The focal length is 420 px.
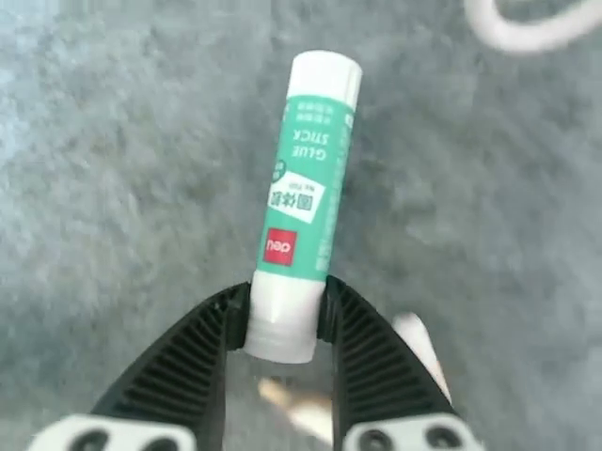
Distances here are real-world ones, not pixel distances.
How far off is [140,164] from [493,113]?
4.77 inches

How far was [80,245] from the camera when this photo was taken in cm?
14.5

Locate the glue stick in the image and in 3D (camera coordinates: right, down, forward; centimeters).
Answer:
[306,188], at (-0.1, -1.1, 11.9)

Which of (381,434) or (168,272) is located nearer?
(381,434)

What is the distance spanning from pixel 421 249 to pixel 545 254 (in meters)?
0.04

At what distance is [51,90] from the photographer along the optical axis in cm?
13.9

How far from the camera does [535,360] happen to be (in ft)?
0.51

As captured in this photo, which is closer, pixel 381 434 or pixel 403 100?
pixel 381 434

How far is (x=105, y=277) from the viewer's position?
0.481 ft

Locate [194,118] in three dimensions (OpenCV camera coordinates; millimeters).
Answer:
(-39, -36, 142)

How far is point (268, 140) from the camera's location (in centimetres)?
14.4

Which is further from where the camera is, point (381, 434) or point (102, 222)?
point (102, 222)

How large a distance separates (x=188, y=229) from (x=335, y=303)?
60mm

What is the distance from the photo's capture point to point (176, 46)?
139 mm

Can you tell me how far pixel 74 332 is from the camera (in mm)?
148

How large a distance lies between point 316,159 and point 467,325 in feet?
0.28

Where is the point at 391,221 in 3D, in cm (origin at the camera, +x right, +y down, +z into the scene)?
(2.9, -0.2, 14.8)

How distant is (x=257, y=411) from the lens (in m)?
0.15
